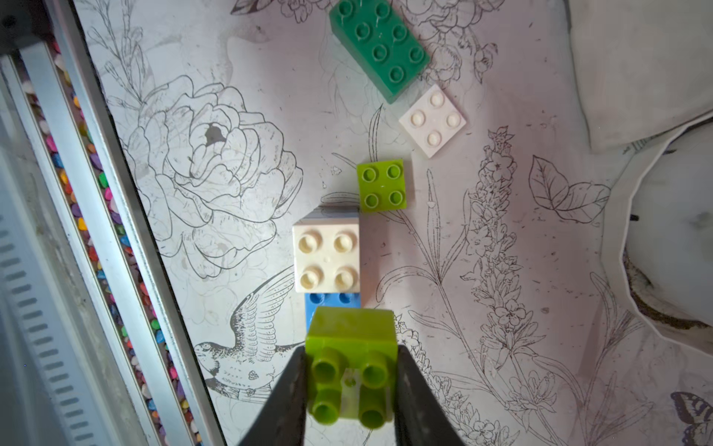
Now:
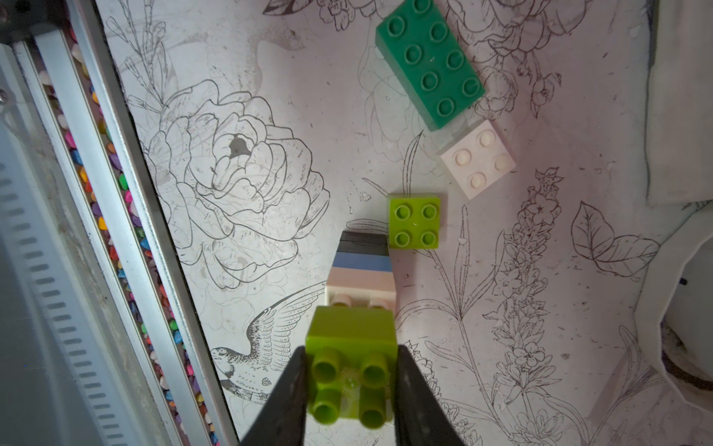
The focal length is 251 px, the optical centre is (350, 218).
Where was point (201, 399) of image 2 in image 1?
[186, 405]
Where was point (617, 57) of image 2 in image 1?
[541, 26]
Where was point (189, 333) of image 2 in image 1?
[171, 330]
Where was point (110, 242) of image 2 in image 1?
[90, 242]
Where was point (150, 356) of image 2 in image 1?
[131, 361]
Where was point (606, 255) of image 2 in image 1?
[565, 203]
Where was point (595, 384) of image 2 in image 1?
[578, 337]
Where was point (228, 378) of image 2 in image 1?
[214, 376]
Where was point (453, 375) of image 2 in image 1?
[440, 344]
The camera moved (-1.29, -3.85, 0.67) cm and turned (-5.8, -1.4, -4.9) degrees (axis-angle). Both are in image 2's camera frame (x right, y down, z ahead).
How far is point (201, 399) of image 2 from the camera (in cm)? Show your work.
Match in image 1: (186, 405)
Lens distortion: small, but non-square pixels can throw off triangulation
Depth ≈ 23.3 cm
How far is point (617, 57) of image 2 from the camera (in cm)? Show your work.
Match in image 1: (541, 26)
Lens distortion: small, but non-square pixels can throw off triangulation
Depth ≈ 14.8 cm
